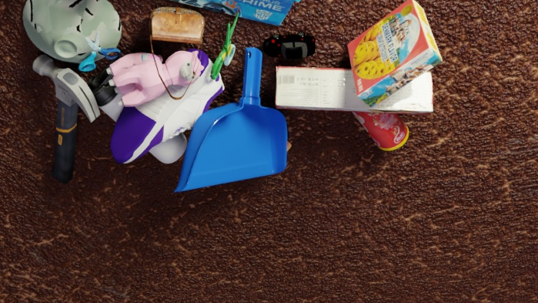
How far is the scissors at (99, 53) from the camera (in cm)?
120.3
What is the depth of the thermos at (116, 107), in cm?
131.9
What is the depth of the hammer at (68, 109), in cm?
134.3
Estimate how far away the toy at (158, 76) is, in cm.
120.5
